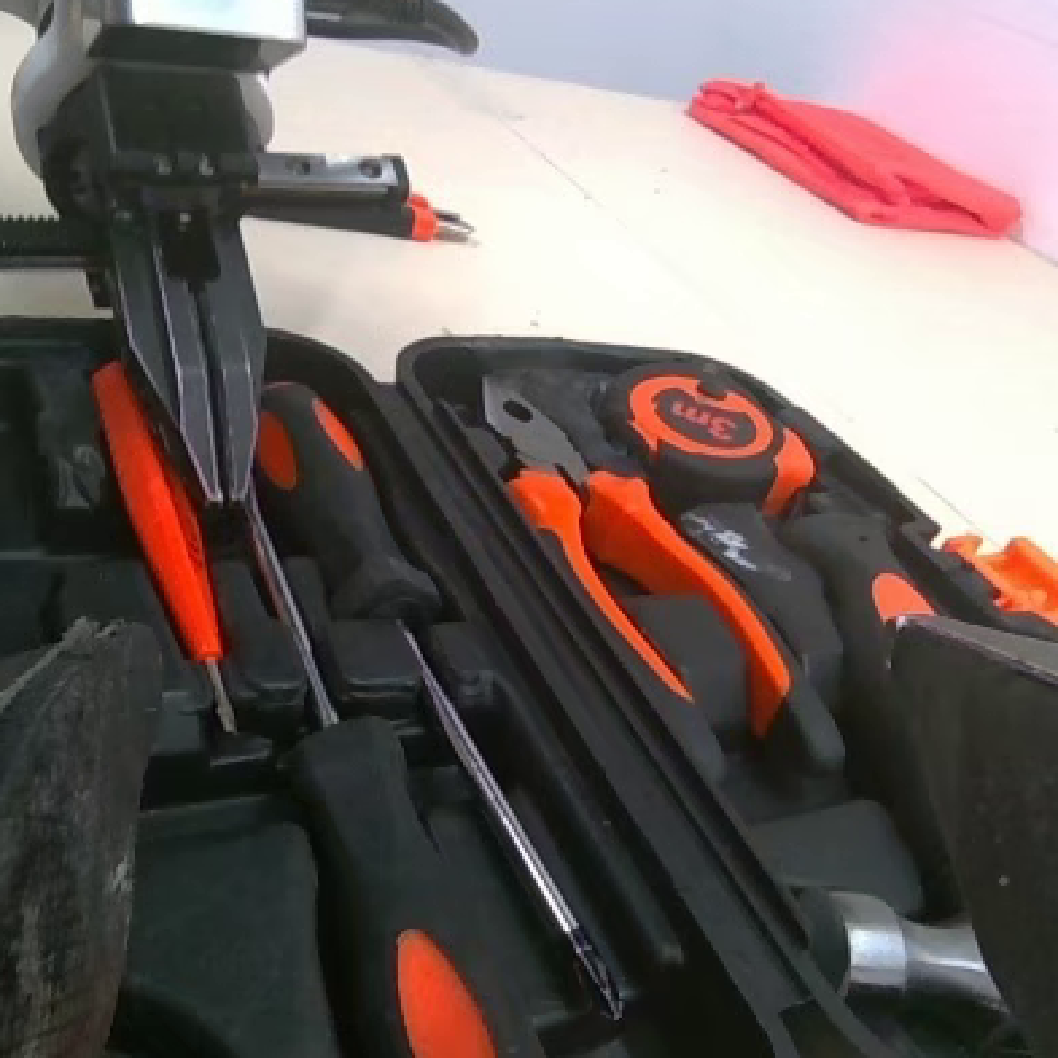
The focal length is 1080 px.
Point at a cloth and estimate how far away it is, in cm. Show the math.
Pixel: (854, 154)
Opposite edges: (703, 86), (994, 239)
Span in pixels = √((994 - 703)² + (239 - 86)²) = 329 px
Physical span ≈ 23.9 cm
Distance = focal length · physical span / span in pixels = 1080 · 23.9 / 329 = 78.5 cm
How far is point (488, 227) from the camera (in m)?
0.516
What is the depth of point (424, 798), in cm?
20.6
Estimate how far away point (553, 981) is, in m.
0.182
